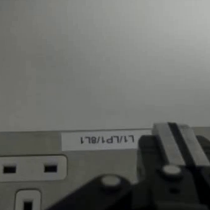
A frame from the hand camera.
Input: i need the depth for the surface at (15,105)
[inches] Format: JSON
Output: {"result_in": 10.0}
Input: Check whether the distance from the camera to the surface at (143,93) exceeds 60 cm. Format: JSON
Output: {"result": false}
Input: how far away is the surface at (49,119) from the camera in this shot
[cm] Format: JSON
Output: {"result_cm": 24.8}
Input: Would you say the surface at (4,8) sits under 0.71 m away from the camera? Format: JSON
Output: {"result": true}
